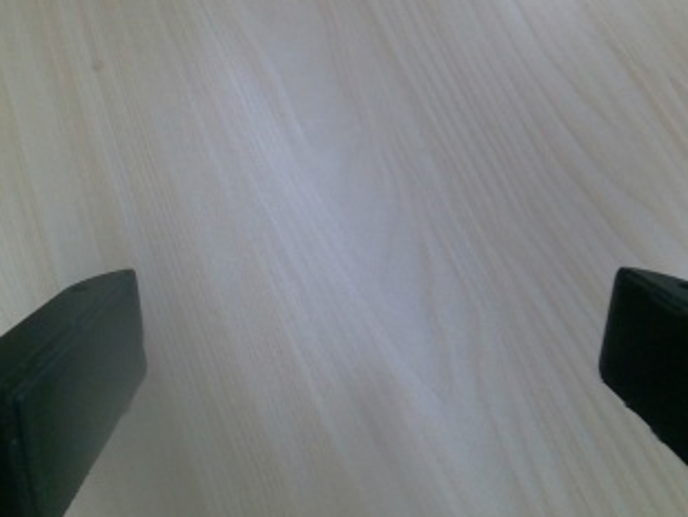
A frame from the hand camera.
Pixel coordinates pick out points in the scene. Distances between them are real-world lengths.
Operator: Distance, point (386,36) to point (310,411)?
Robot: 18.5 centimeters
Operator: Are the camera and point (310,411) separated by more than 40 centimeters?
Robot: No
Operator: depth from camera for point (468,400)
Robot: 19.8 centimeters
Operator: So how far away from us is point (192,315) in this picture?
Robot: 19.8 centimeters
